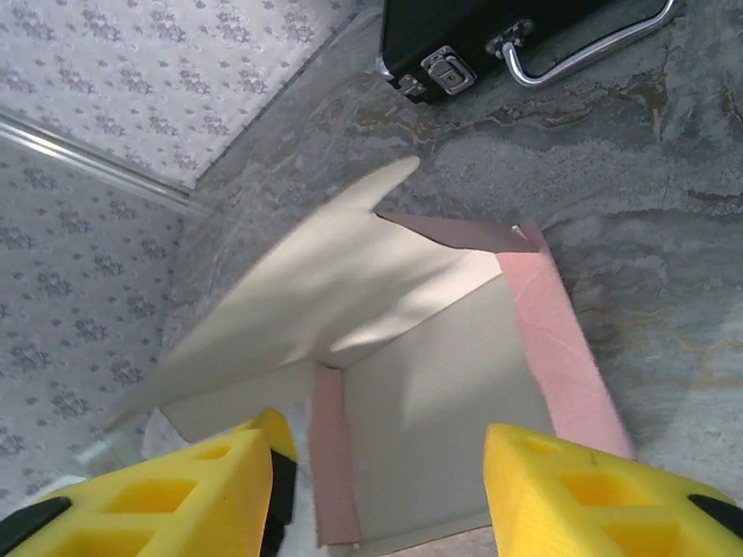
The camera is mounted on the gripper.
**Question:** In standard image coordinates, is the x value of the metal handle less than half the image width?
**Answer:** no

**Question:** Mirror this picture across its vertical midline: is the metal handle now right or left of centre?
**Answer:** left

